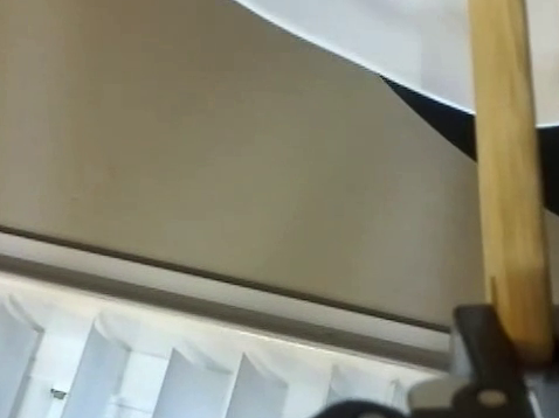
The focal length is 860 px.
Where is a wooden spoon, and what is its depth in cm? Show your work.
Pixel: (509, 133)
Endpoints: (475, 118), (534, 113)
Apparent size = sqrt((534 - 475)**2 + (118 - 113)**2) = 59 px
True size ~ 1.1 cm
Depth = focal length * true size / apparent size = 860 * 1.1 / 59 = 16.0 cm
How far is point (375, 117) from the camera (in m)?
0.757
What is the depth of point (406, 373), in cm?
71.0
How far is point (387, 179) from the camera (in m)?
0.747
